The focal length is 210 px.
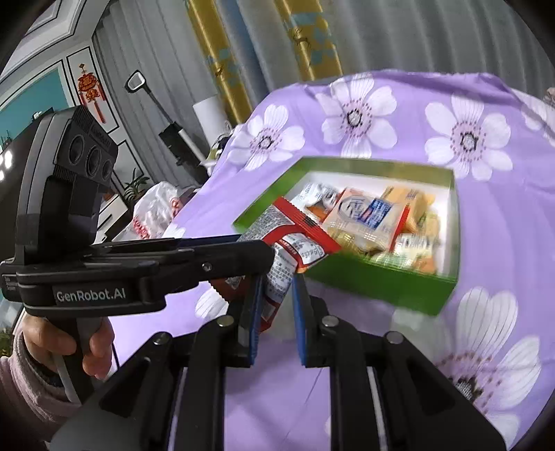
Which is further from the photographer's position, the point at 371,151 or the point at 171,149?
the point at 171,149

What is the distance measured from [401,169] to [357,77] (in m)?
0.320

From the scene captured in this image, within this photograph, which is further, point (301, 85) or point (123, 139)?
point (123, 139)

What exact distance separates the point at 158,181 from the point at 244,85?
1661 mm

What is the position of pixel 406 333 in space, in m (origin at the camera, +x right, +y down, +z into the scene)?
(0.128, 0.106, 0.166)

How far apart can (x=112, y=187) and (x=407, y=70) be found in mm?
2562

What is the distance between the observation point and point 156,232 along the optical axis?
2.470 ft

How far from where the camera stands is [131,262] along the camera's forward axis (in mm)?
64

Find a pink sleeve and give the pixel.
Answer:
(23, 387)

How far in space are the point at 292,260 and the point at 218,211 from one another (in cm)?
36.7

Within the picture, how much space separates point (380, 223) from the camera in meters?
0.214

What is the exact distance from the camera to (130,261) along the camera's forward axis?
65 millimetres

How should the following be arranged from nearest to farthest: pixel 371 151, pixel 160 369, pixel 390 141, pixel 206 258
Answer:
pixel 160 369
pixel 206 258
pixel 390 141
pixel 371 151

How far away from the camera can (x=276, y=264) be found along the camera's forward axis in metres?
0.121

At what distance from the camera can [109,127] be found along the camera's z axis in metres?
1.527

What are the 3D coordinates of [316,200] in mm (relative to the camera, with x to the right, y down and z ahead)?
(57, -41, 321)

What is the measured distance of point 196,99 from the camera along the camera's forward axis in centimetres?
115.0

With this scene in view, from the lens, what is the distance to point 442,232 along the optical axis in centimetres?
23.4
